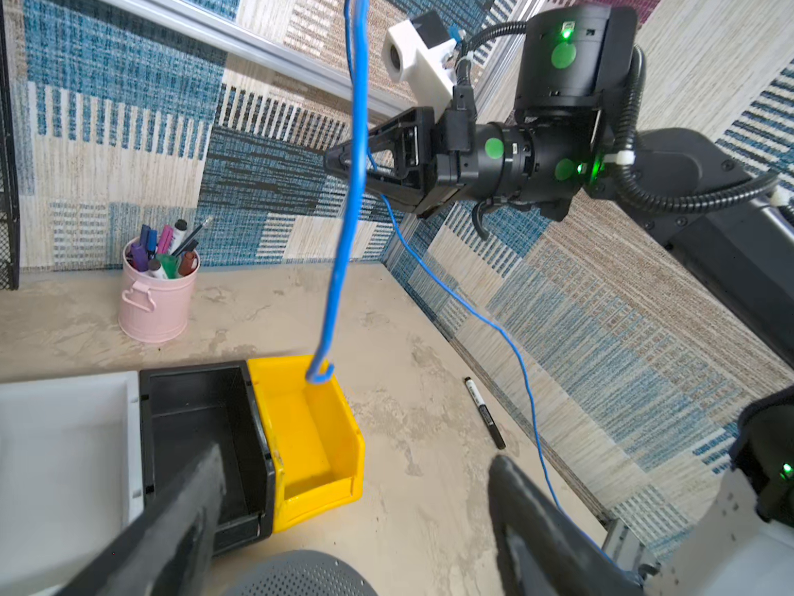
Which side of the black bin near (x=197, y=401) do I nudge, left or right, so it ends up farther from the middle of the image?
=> right
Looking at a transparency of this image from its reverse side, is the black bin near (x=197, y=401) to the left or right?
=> right
